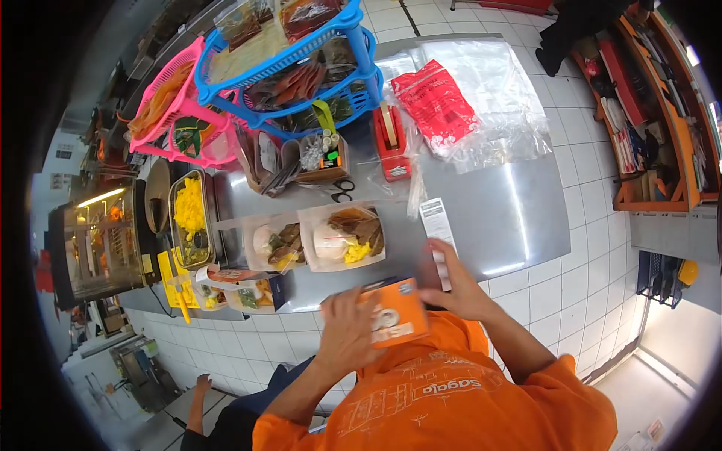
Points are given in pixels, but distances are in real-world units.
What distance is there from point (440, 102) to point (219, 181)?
2.292 ft

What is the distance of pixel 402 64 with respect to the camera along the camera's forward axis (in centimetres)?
47.9

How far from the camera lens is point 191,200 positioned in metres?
0.536

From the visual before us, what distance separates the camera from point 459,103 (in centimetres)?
45.3

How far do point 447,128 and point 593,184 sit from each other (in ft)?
5.386

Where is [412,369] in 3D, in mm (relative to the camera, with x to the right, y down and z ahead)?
(42, 238, 324)

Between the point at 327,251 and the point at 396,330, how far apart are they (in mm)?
238

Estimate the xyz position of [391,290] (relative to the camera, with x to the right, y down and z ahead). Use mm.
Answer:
(7, 109, 365)

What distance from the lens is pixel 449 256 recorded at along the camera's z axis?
0.369 meters

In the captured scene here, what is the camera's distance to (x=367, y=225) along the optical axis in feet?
1.681

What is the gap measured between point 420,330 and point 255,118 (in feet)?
1.560

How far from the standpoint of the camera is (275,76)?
34.2 cm

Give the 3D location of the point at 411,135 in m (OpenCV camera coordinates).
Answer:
(0.054, -0.192, 0.474)

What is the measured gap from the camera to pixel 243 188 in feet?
1.964

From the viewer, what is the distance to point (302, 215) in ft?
1.638

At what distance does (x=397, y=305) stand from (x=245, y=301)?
464mm

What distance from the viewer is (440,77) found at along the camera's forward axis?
457mm

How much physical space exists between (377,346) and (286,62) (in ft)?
1.469
